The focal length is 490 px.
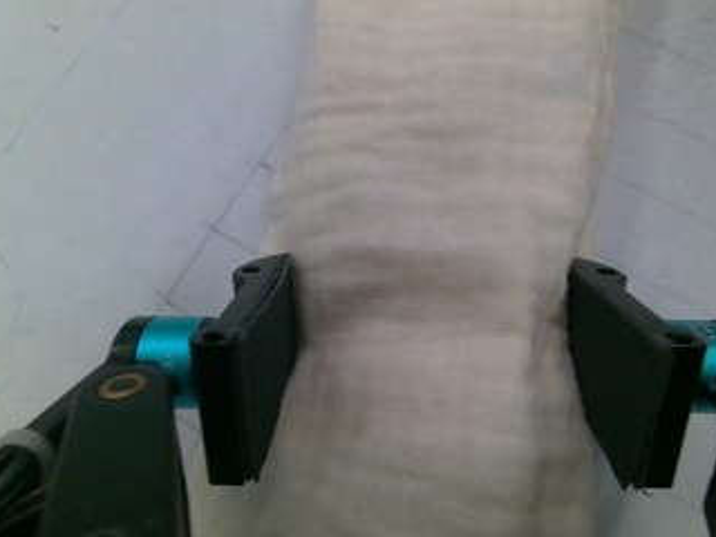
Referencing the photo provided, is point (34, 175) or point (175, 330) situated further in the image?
point (34, 175)

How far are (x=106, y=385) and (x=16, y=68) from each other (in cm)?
11.3

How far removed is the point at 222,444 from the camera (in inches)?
2.59

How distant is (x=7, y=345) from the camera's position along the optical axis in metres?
0.114

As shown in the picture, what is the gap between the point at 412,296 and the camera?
81 millimetres

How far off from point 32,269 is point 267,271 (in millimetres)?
71

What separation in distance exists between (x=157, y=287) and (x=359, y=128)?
2.41 inches

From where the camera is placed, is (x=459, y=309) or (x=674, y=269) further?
(x=674, y=269)

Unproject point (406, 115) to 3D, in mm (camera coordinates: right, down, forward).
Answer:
(9, -28, 88)

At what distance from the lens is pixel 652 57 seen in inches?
4.79

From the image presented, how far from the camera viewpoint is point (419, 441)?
7.6cm

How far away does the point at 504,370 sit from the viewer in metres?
0.077

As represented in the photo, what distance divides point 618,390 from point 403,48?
7.1 centimetres

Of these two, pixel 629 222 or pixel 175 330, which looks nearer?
pixel 175 330

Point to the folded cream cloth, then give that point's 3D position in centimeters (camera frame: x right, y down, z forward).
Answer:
[450,258], at (1.6, -0.2, 8.0)

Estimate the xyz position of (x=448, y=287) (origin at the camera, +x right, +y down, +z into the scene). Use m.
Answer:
(0.015, 0.003, 0.080)

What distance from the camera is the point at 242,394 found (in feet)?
0.214

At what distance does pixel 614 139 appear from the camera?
0.384 ft
